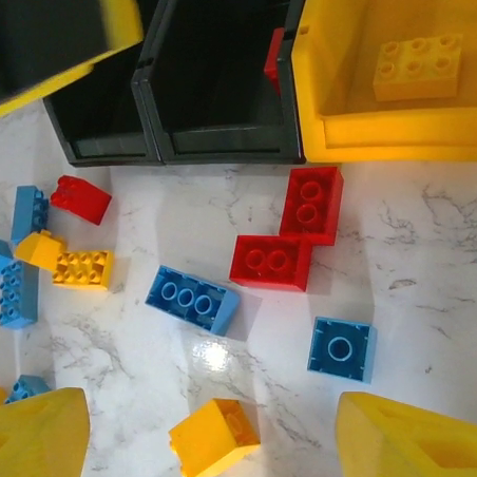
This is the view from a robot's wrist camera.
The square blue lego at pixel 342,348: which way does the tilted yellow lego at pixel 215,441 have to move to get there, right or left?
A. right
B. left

A. right

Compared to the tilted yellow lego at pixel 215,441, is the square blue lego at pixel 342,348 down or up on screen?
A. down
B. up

B. up

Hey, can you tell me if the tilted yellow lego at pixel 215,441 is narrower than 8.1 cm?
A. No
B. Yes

B. Yes

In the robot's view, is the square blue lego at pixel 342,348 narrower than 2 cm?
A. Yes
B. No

B. No

